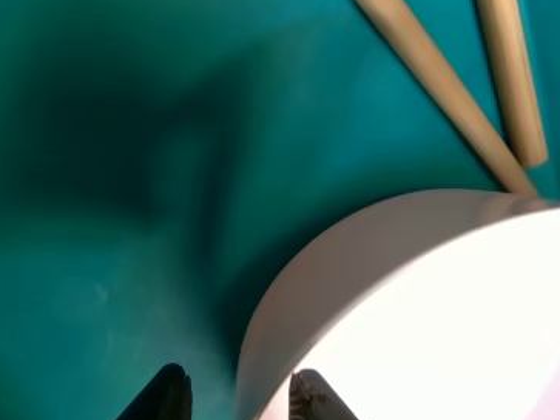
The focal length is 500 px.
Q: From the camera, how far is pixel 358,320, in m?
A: 0.131 m.
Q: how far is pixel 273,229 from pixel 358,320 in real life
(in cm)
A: 3.2 cm.
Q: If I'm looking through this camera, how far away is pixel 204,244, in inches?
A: 4.9 in.
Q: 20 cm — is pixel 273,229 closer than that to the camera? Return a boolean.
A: True
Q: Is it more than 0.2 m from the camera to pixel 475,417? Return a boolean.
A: False
